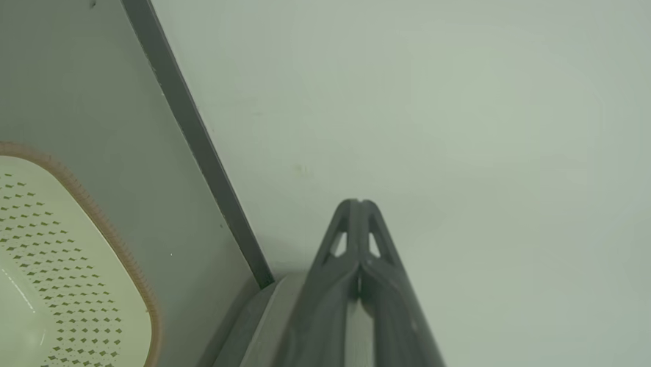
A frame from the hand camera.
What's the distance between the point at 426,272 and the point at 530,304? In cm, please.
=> 24.6 centimetres
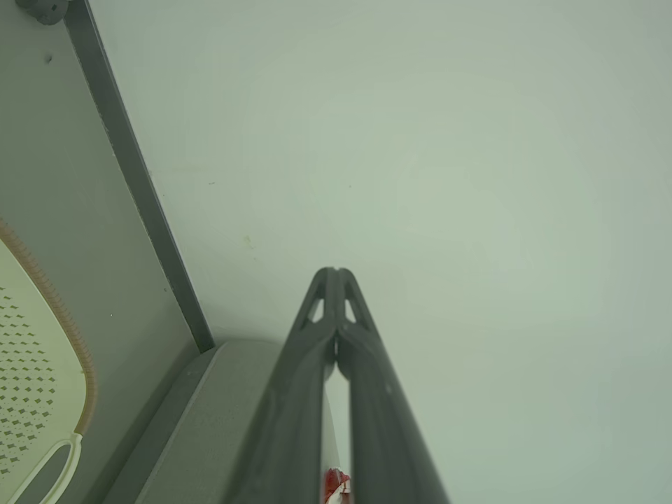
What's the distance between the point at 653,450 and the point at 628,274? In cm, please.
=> 63.0 centimetres
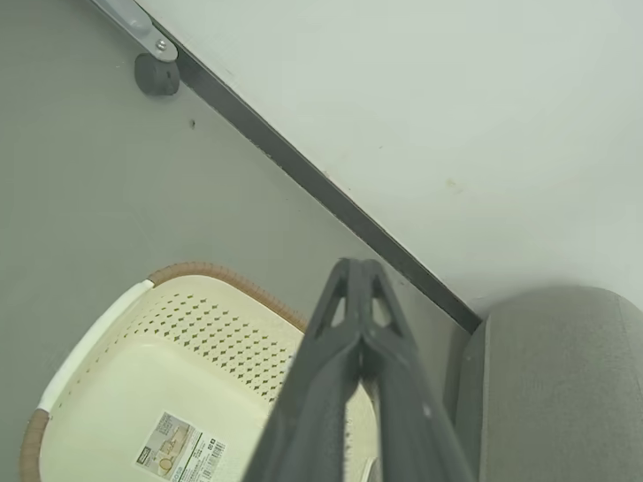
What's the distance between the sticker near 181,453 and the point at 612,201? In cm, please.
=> 67.9 centimetres
